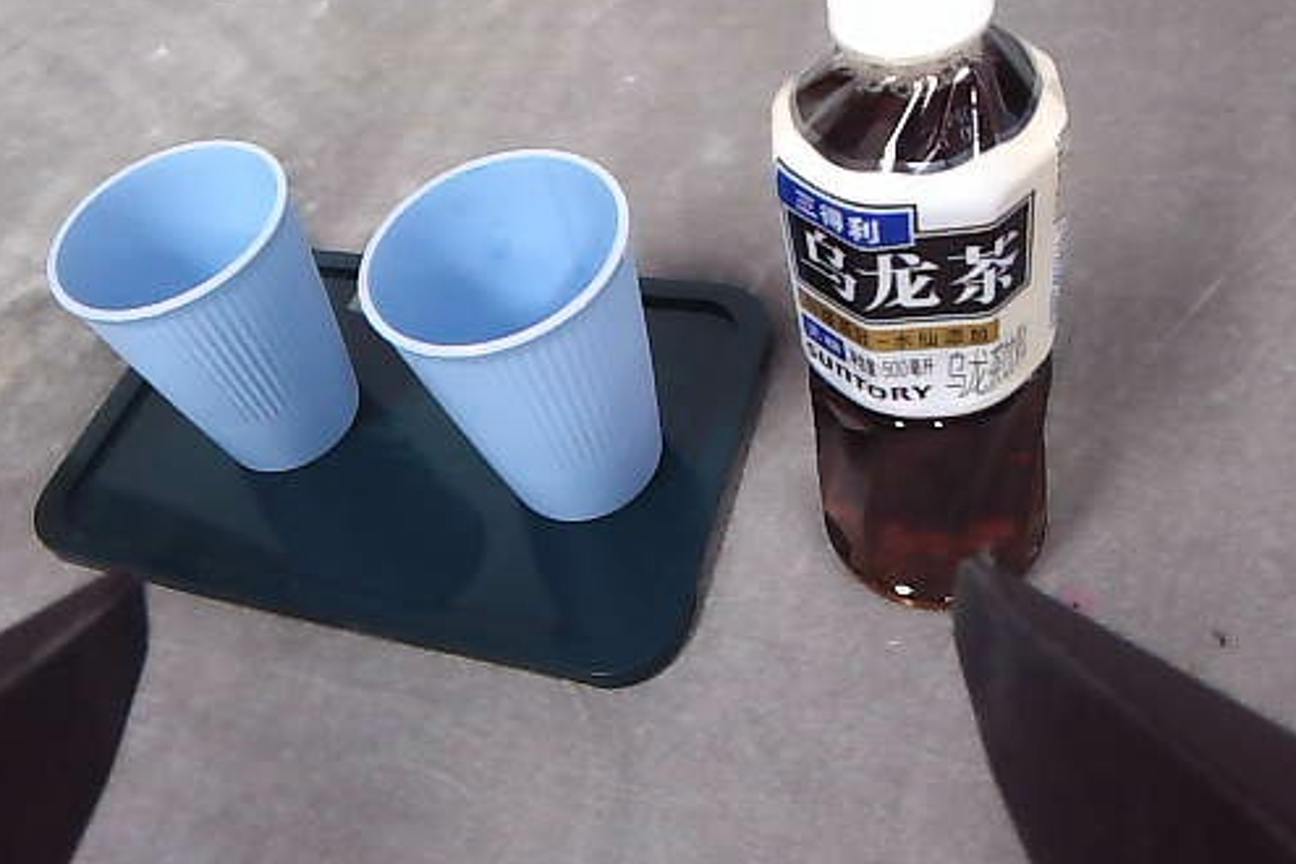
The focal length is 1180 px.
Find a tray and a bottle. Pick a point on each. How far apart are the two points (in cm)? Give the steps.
Tray: pixel (391, 538), depth ≈ 41.8 cm
Bottle: pixel (922, 137), depth ≈ 23.2 cm
Offset in the image plane ≈ 17.2 cm
Depth offset = 41.8 - 23.2 = 18.6 cm
Straight-line distance = √(offset in the image plane² + depth offset²) = √(17.2² + 18.6²) = 25.3 cm
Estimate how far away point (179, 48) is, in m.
0.691
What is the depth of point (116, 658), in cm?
11.5
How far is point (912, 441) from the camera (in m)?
0.293
